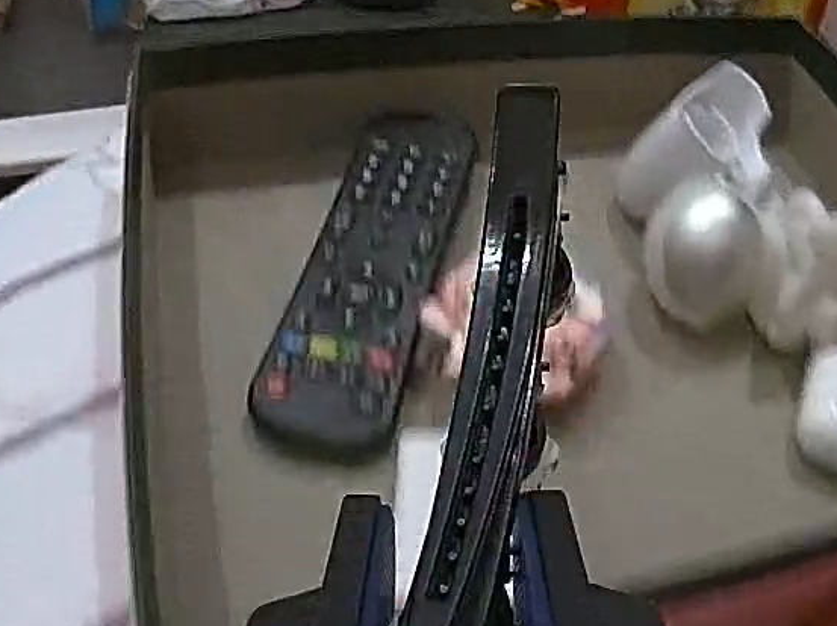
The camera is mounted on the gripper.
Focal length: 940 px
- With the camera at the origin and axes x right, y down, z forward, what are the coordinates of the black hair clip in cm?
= (0.8, 0.9, 13.2)
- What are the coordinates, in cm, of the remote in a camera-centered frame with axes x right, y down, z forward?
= (-2.5, 0.2, 29.5)
